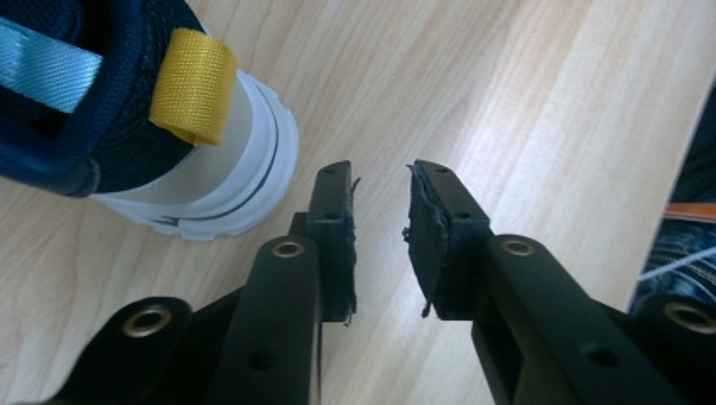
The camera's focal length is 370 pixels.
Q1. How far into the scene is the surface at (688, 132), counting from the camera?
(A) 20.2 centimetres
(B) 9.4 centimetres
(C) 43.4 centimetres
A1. A

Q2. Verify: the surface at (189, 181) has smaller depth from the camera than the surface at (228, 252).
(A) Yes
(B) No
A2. A

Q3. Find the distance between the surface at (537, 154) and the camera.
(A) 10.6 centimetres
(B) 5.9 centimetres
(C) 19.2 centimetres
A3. C

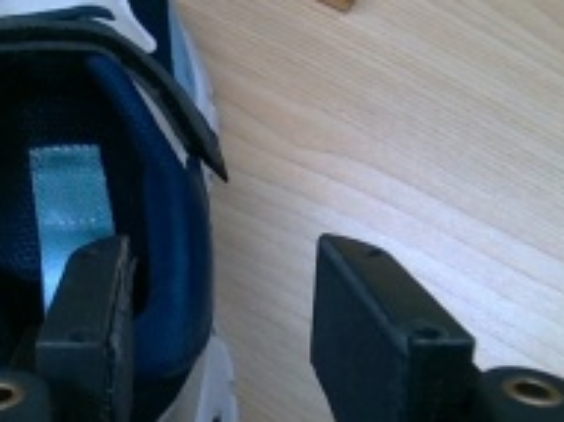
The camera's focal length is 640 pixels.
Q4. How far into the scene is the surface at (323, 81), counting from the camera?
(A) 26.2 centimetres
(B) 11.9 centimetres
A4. A

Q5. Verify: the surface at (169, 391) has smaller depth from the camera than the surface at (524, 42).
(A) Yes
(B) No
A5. A

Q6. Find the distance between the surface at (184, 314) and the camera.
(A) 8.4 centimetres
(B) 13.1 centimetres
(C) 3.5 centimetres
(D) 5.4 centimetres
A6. B

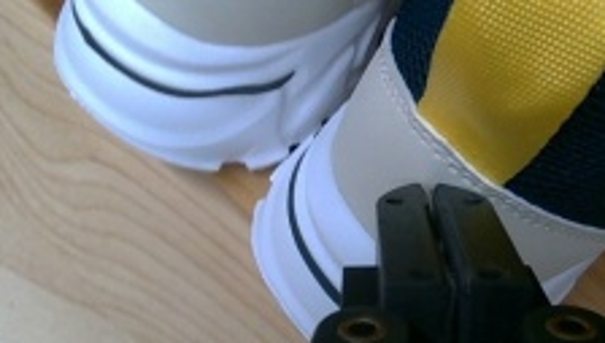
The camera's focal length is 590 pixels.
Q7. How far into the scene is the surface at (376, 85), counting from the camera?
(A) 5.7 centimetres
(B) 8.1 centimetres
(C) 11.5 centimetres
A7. C

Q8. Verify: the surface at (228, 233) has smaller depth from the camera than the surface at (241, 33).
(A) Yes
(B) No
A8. B

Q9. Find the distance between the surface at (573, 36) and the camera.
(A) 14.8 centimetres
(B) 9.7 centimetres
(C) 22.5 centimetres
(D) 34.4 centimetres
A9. B

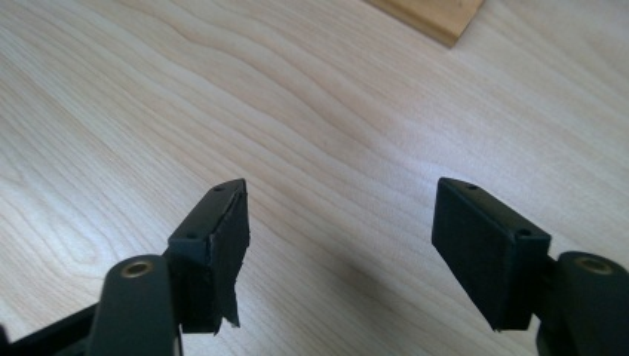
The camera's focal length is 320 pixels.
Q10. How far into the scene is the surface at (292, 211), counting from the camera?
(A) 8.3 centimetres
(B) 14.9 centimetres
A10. B

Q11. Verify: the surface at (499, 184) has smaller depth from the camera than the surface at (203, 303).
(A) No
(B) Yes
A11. A

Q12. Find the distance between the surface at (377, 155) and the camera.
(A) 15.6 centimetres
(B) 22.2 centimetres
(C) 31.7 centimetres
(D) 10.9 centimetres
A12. A

